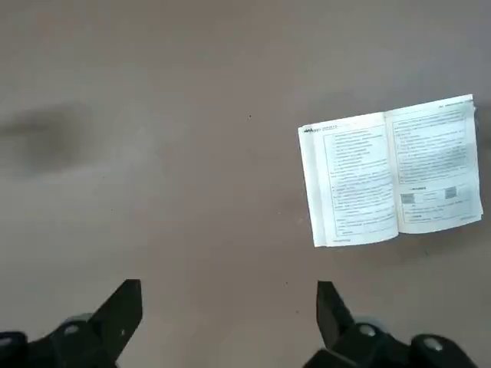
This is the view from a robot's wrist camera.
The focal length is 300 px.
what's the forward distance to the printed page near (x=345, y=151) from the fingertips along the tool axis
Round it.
39 centimetres

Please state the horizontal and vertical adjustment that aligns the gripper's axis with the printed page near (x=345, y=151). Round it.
18 centimetres to the right, then 7 centimetres up

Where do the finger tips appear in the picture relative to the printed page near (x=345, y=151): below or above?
below

